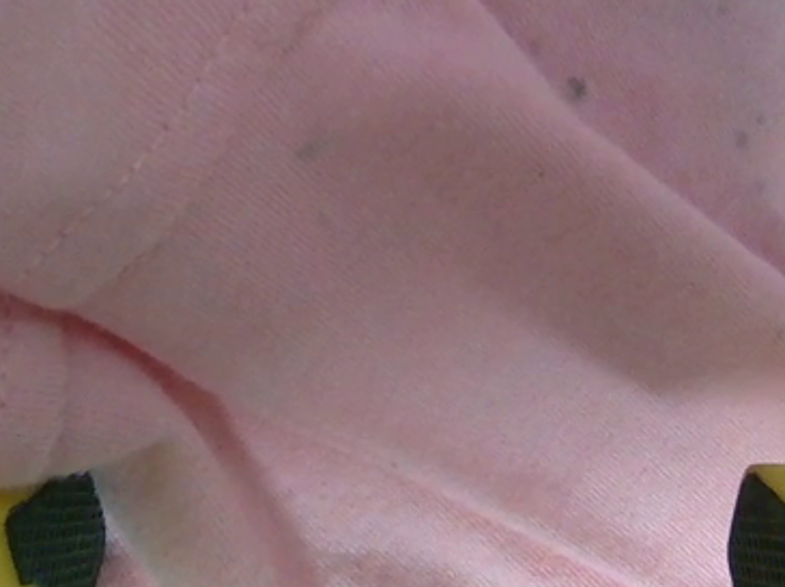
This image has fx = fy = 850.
<question>how far to the light salmon-pink cotton t-shirt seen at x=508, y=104 from gripper tips in each direction
Use a full sentence.</question>
<answer>In gripper coordinates, the offset from the fingertips to the light salmon-pink cotton t-shirt is 11 millimeters right, 39 millimeters up and 22 millimeters forward.</answer>
